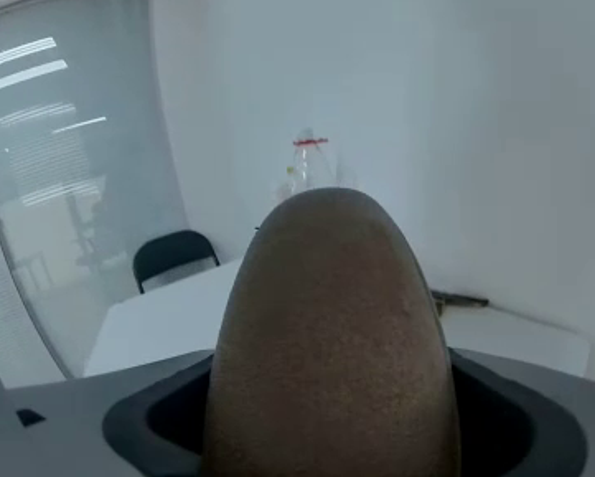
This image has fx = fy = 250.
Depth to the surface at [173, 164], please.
I'd say 141.9 centimetres.
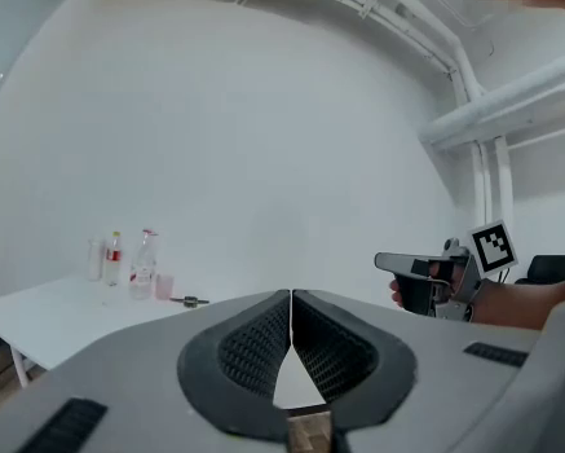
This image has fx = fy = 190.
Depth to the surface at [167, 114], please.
I'd say 82.6 centimetres.
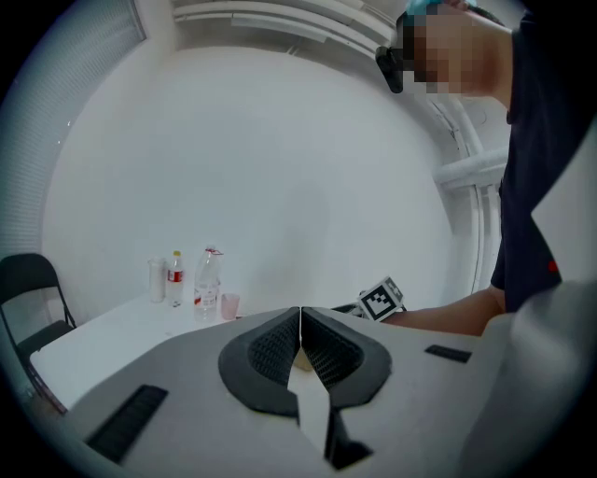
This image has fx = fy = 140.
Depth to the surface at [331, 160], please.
I'd say 71.8 centimetres.
